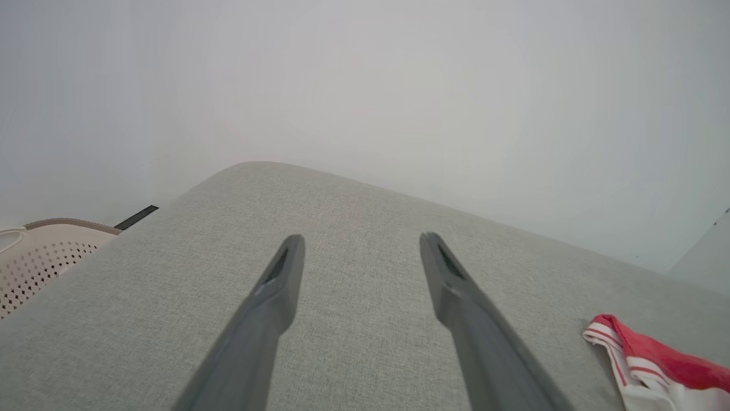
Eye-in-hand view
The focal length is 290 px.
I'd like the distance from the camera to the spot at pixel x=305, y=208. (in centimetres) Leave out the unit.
35.9

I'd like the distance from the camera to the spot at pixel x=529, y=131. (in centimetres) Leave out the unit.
47.7

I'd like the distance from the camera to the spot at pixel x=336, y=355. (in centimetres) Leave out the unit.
21.4

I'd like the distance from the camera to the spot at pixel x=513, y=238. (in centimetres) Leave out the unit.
37.1

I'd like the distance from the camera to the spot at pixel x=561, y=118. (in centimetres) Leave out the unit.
45.8

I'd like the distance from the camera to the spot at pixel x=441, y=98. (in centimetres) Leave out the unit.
48.4

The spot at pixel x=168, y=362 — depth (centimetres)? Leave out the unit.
18.9

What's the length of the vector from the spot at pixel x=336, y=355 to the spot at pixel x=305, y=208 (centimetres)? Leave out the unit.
18.7

